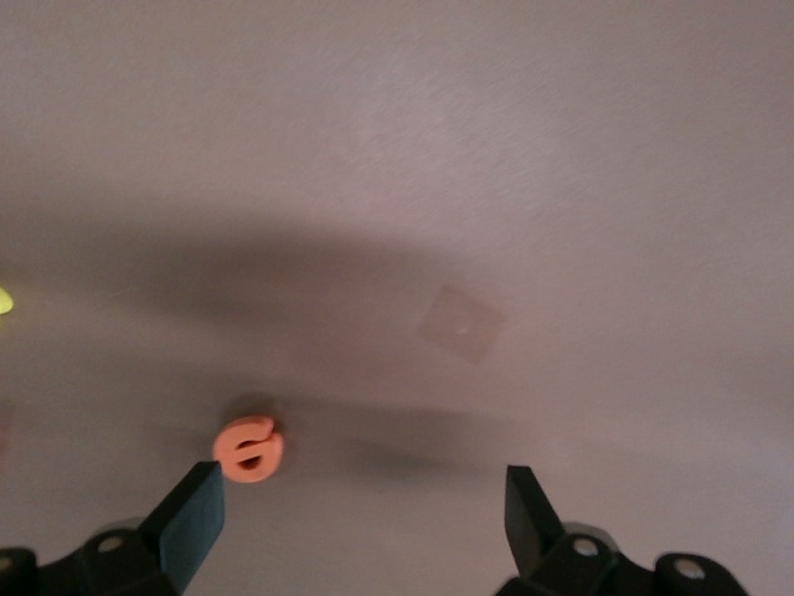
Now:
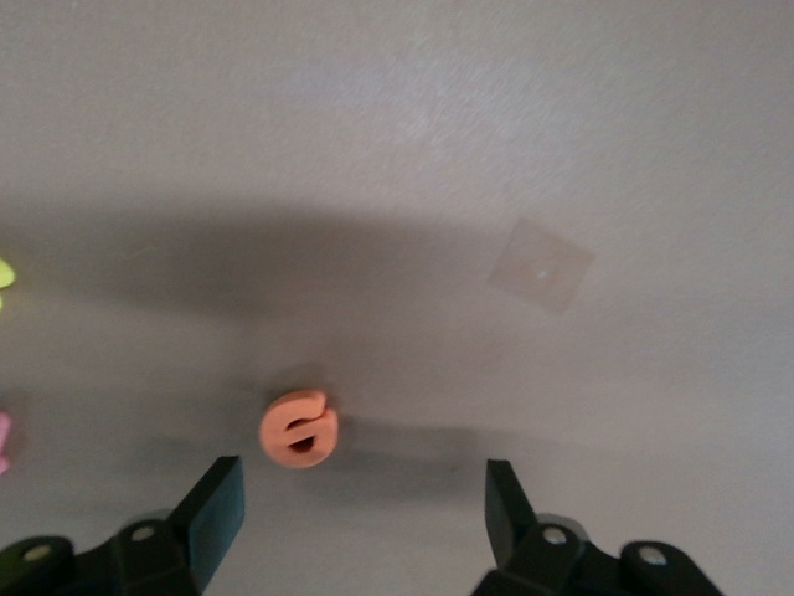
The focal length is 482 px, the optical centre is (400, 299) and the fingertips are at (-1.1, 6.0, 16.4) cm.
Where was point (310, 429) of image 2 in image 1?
[257, 449]
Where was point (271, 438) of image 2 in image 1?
[223, 455]
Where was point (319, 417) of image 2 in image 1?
[265, 440]
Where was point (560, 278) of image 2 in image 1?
[477, 335]
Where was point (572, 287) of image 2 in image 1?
[488, 342]
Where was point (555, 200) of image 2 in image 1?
[474, 271]
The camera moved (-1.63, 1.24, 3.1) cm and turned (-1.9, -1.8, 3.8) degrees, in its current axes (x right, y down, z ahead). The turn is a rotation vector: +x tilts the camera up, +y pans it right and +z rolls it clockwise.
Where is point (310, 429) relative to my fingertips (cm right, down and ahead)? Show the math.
Same point in image 1: (257, 449)
Lens distortion: small
Corrected for the turn = (257, 449) rotated by (1.9, 1.8, -3.8) degrees = (284, 439)
Parallax in x = 284 - 310 = -26 px
Pixels from centre = 284 - 400 = -116 px
Depth = (focal length * move right - pixels from centre * move ahead) / parallax = (482 * (-1.63) - (-116) * 3.1) / (-26) = (-785.66 - (-359.6)) / (-26) = -426.06 / (-26) = 16.4 cm
Right of the camera = (x - centre x) * depth / focal length = (310 - 400) * 16.4 / 482 = -3.1 cm
Down from the camera = (y - centre y) * depth / focal length = (429 - 299) * 16.4 / 482 = 4.4 cm
Offset = (right, down, depth) - fingertips = (-3.1, 4.4, 16.4) - (-1.1, 6.0, 16.4) = (-2.0, -1.6, 0.0) cm
Between the fingers? maybe
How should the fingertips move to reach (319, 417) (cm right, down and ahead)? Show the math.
Same point in image 1: (265, 440)
Lens distortion: small
Corrected for the turn = (265, 440) rotated by (1.9, 1.8, -3.8) degrees = (291, 430)
Parallax in x = 291 - 319 = -28 px
Pixels from centre = 291 - 400 = -109 px
Depth = (focal length * move right - pixels from centre * move ahead) / parallax = (482 * (-1.63) - (-109) * 3.1) / (-28) = (-785.66 - (-337.9)) / (-28) = -447.76 / (-28) = 16.0 cm
Right of the camera = (x - centre x) * depth / focal length = (319 - 400) * 16.0 / 482 = -2.7 cm
Down from the camera = (y - centre y) * depth / focal length = (417 - 299) * 16.0 / 482 = 3.9 cm
Offset = (right, down, depth) - fingertips = (-2.7, 3.9, 16.0) - (-1.1, 6.0, 16.4) = (-1.6, -2.1, -0.4) cm
Between the fingers? no
